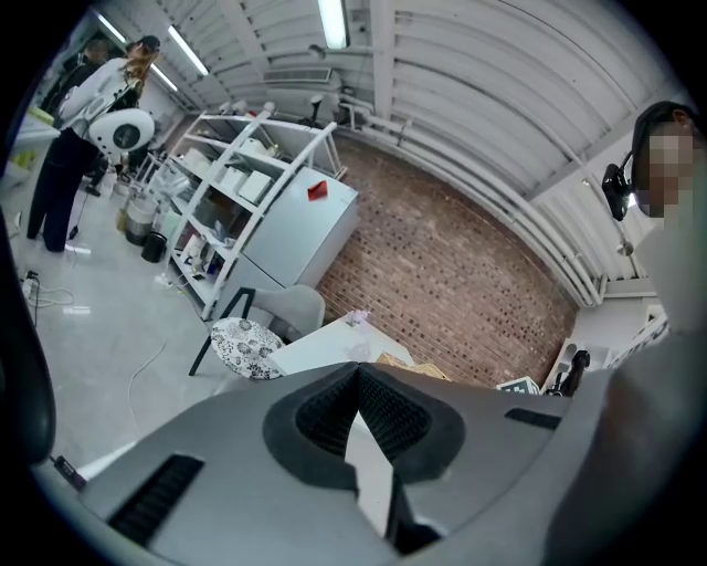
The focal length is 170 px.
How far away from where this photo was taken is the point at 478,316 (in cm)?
153.4

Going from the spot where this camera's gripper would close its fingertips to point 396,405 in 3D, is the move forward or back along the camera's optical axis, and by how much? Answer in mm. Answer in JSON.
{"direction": "back", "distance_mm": 38}

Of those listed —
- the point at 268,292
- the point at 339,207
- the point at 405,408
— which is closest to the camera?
the point at 405,408

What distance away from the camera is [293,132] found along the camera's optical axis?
4.012 ft

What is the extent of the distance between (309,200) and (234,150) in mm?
1221

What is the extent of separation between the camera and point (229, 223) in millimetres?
1552

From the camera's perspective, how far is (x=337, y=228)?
3.953ft

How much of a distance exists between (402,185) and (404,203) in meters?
0.252

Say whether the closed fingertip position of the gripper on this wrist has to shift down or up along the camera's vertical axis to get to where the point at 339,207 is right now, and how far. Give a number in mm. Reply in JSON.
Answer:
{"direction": "up", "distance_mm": 571}

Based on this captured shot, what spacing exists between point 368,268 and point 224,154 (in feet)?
6.586

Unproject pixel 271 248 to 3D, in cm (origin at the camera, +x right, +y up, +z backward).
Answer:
(-62.1, 24.2, -113.7)

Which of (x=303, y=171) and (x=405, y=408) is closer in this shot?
(x=405, y=408)

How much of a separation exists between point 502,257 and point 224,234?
9.423ft

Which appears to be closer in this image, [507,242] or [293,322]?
[293,322]

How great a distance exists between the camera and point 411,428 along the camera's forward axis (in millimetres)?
63

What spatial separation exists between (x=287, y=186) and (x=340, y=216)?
52.7cm

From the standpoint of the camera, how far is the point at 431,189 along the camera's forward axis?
1.689m

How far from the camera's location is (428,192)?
1.689 metres

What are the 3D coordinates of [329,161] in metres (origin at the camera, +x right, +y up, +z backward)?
(-0.268, 1.228, -1.493)

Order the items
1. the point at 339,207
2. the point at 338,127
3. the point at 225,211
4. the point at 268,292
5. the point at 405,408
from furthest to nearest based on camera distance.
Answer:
the point at 338,127
the point at 225,211
the point at 339,207
the point at 268,292
the point at 405,408

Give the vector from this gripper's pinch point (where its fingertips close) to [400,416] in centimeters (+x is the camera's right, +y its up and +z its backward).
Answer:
(1.4, -1.4, 4.1)

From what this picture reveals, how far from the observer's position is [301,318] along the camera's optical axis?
1009 millimetres

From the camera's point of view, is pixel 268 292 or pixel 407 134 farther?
pixel 407 134

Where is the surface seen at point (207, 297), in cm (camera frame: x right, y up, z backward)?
(-124.6, -14.2, -112.3)

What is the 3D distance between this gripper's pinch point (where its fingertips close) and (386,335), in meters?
1.471

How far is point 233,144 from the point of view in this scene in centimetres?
124.6

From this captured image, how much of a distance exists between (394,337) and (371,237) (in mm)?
1056
